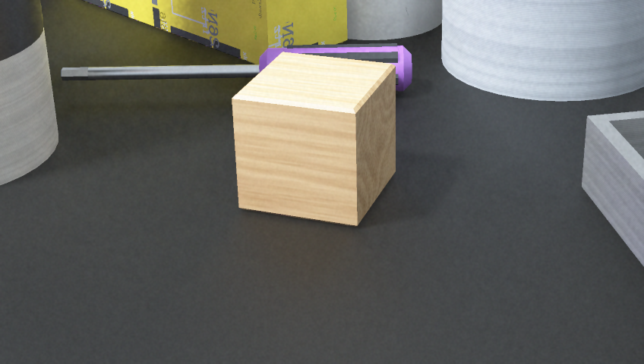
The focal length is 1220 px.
### Compute the depth of the block near (315, 137) in camera coordinates. Answer in inches.
13.7 inches

### What's the camera depth reading for point (585, 159), in inches?
14.6 inches

### Any idea how far the block near (315, 137) is from point (250, 202), in inches?
1.3 inches

### Distance from camera: which is greater, point (397, 126) or point (249, 155)?
Point (397, 126)

### For the log: distance between point (585, 159) and point (238, 122), in inches?
4.2 inches

### Farther one, point (402, 120) or point (238, 122)?
Point (402, 120)

